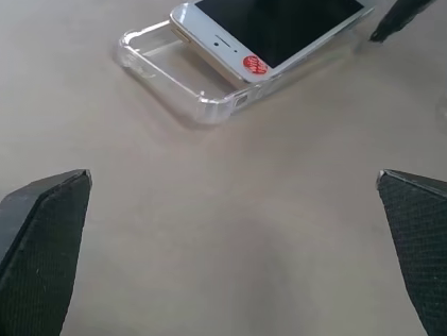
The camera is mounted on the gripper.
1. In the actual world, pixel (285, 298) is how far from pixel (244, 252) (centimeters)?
Estimated: 2 centimeters.
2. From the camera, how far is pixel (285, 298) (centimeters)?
Around 12 centimeters.
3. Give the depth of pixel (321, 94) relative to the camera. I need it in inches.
Looks like 8 inches.
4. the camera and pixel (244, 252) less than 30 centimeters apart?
Yes
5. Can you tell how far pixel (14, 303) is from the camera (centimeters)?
Depth: 6 centimeters.
